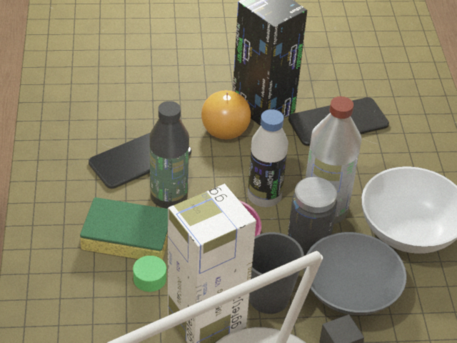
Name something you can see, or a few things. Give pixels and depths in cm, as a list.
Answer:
- cup [270,259]: 133.5 cm
- bottle [336,152]: 134.5 cm

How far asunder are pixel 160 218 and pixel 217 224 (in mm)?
251

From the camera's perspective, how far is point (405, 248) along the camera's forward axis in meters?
1.367

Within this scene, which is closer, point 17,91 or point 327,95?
point 327,95

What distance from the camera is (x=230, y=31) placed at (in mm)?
1747

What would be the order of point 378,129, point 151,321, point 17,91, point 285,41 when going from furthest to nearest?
point 17,91, point 378,129, point 285,41, point 151,321

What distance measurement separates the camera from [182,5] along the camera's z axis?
5.888 feet

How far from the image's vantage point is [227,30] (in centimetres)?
175.0

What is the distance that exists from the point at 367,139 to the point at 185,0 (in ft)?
1.482

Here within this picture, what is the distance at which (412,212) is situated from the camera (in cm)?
146.1

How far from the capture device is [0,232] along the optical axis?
250.3 centimetres

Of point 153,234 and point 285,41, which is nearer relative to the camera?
point 153,234

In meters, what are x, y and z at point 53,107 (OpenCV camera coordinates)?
(-0.274, -0.100, 1.592)

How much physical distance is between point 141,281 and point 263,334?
0.578 feet

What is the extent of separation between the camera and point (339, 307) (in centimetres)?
129.3

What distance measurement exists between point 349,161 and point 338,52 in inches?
16.00

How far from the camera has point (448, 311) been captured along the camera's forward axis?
1344mm

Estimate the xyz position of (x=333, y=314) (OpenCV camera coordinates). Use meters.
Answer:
(0.138, 0.186, 1.333)
